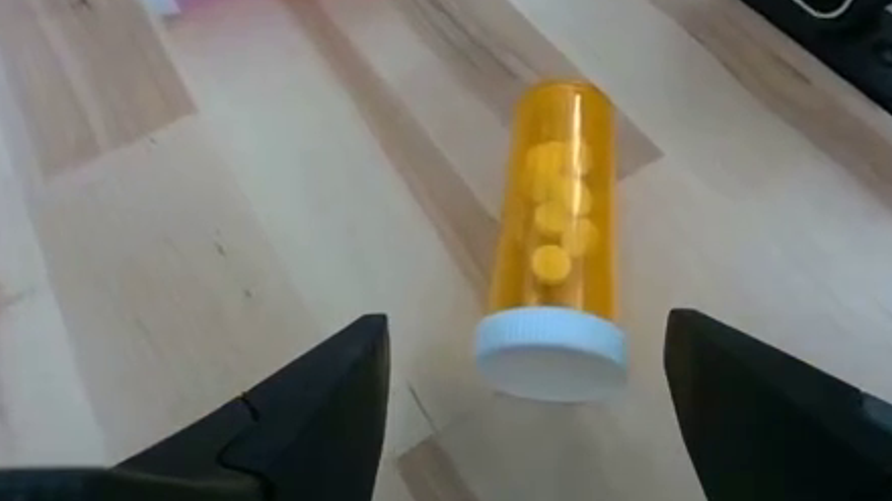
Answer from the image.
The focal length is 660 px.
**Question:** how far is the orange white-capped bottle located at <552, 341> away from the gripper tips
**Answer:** About 0.4 centimeters from the orange white-capped bottle located at <552, 341>.

